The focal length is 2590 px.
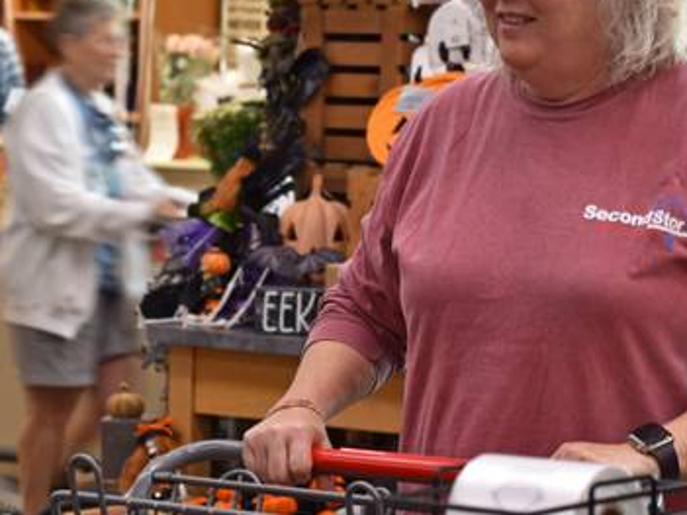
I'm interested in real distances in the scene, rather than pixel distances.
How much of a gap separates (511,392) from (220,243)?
9.46ft

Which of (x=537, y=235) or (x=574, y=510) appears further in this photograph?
(x=537, y=235)

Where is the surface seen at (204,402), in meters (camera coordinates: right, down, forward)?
(-0.27, 0.29, 5.13)

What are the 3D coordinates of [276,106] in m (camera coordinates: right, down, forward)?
(-0.15, -0.33, 5.66)

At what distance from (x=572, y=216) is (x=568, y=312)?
9 centimetres

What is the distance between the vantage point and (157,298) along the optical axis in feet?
17.4

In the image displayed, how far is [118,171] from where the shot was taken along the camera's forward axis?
7.20m

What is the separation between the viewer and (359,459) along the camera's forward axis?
2.14 metres

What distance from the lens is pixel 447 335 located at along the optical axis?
2.54 meters

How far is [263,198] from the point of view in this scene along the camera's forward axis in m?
5.41

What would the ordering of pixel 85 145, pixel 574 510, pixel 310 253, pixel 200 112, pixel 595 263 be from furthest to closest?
pixel 200 112 → pixel 85 145 → pixel 310 253 → pixel 595 263 → pixel 574 510

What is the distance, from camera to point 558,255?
2.46m

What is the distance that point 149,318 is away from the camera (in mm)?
5282

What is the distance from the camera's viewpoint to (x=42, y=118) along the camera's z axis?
23.1 feet

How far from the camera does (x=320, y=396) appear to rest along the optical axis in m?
2.58

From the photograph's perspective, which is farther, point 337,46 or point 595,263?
point 337,46

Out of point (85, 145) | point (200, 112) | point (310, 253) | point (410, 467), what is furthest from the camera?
point (200, 112)

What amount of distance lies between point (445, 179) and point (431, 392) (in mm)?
213

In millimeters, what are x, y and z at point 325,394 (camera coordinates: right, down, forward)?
(-18, 137, 2593)

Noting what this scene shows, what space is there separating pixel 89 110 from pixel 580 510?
5.65 meters

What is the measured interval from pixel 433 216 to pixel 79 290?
4.53 m

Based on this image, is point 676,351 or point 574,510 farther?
point 676,351

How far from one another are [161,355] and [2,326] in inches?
171
